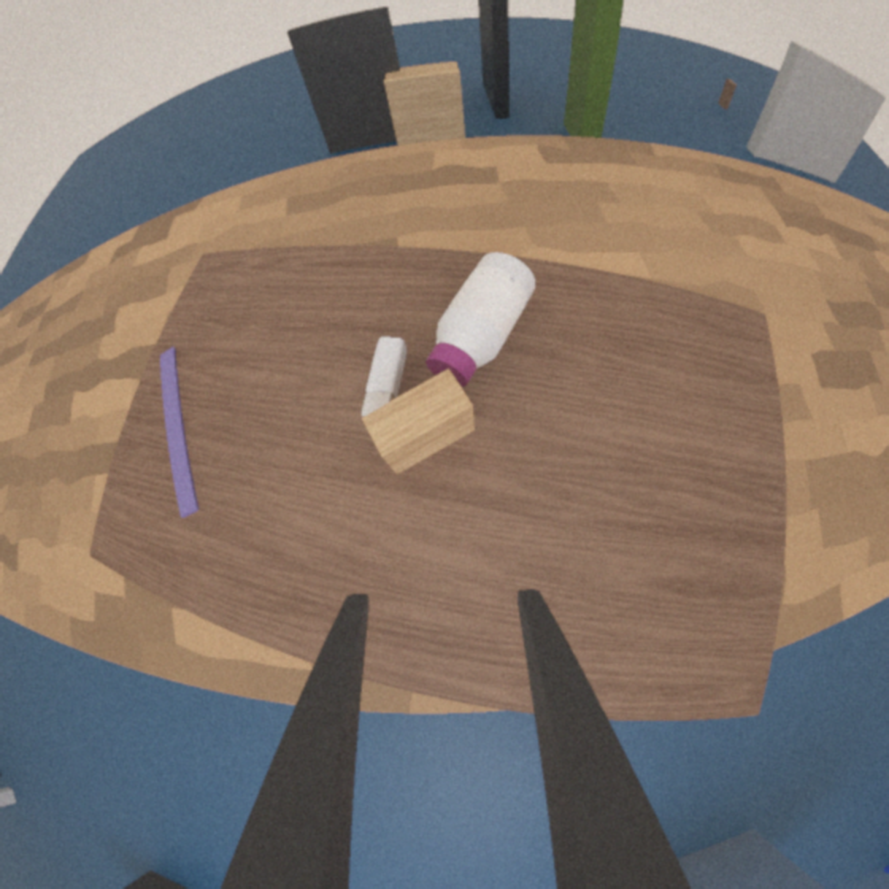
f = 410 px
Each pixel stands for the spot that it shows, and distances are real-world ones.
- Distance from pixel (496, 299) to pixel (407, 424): 9.9cm
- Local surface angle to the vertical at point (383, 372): 89°
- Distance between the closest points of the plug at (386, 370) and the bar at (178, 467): 14.7cm
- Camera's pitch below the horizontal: 72°
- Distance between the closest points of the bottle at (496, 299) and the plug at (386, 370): 2.0cm
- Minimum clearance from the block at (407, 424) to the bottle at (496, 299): 0.5cm
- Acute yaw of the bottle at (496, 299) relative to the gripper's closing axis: 59°
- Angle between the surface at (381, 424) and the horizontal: 0°
